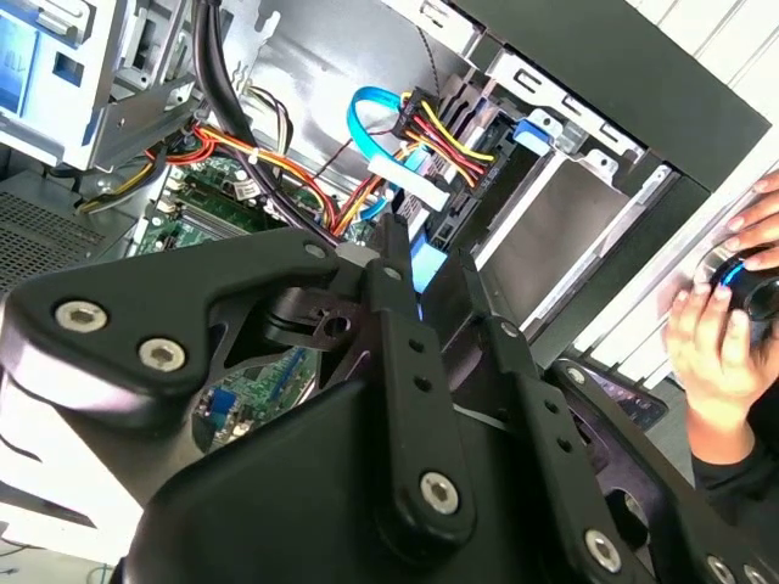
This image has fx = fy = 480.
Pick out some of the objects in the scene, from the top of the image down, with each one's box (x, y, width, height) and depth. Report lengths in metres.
1. black power connector: [392, 88, 46, 52]; 0.219 m
2. green circuit board: [135, 159, 184, 288]; 0.352 m

